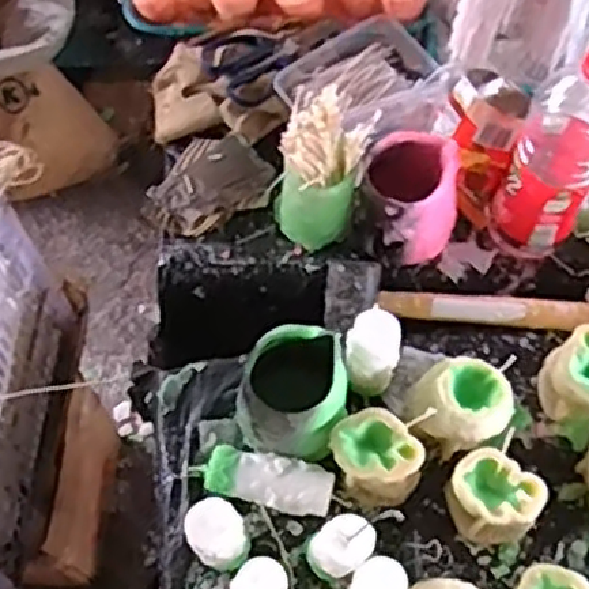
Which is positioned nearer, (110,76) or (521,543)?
(521,543)

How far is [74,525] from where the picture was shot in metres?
1.143

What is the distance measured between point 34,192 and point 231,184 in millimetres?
848

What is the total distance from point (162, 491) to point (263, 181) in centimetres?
31.1

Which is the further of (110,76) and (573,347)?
(110,76)

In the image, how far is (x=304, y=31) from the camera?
913mm

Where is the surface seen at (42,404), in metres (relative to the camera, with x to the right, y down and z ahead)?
(-0.299, 0.131, 1.033)

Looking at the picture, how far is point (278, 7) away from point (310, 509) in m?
0.530

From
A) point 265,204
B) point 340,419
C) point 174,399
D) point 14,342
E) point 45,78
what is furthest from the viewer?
point 45,78

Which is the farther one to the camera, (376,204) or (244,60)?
(244,60)

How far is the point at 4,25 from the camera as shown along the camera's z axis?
1.408 meters

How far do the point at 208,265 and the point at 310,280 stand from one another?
99mm

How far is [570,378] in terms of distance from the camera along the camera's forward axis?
70.6 cm

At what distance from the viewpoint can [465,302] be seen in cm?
79.9

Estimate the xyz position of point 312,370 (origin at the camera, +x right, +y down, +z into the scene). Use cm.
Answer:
(1.4, 6.0, 67.1)

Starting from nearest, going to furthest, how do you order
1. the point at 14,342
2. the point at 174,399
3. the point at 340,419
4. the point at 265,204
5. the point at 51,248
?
1. the point at 340,419
2. the point at 174,399
3. the point at 265,204
4. the point at 14,342
5. the point at 51,248

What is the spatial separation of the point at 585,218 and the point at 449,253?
134mm

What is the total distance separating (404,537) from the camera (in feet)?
2.322

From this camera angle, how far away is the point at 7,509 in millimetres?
930

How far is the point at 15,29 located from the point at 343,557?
3.532 ft

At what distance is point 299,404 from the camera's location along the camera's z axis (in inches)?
25.98

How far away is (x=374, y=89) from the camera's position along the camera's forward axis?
2.947 feet

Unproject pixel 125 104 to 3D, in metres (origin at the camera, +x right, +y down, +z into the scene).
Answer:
(-0.325, -0.367, 1.680)
